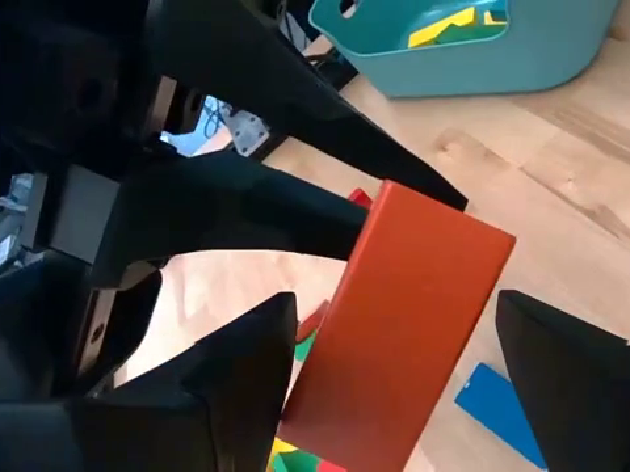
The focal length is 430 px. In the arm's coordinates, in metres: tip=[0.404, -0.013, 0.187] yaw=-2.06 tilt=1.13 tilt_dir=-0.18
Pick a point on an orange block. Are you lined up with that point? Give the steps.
Orange block: pixel (429, 256)
Spot straight below the gripper: (569, 458)
Gap right in the image ≈ 0.019 m, after correcting for the viewing angle (in raw pixels, the point is left of the landing spot)
Gap up in the image ≈ -0.004 m
Image right, in the arm's axes = (cos(yaw), sin(yaw)) = (cos(-2.06), sin(-2.06)) = (-0.470, -0.883)
Image up, in the arm's axes = (-sin(yaw), cos(yaw)) = (0.883, -0.470)
Move = gap right × image right + gap up × image up = 0.019 × (-0.470, -0.883) + (-0.004) × (0.883, -0.470) = (-0.012, -0.015) m
Target = tip + move = (0.404, -0.013) + (-0.012, -0.015) = (0.392, -0.028) m
Distance to move = √((-0.012)² + (-0.015)²) = 0.019 m
Lined up (within 0.02 m)? 0.019 < 0.02, so yes
